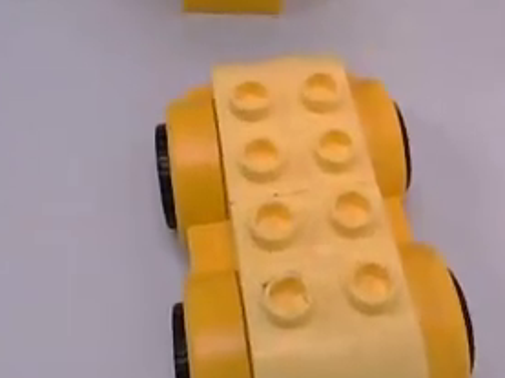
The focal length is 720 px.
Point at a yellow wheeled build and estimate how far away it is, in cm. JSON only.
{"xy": [323, 325], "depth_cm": 13.1}
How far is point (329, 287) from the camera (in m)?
0.135
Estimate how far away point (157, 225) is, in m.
0.185
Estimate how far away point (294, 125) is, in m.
0.157
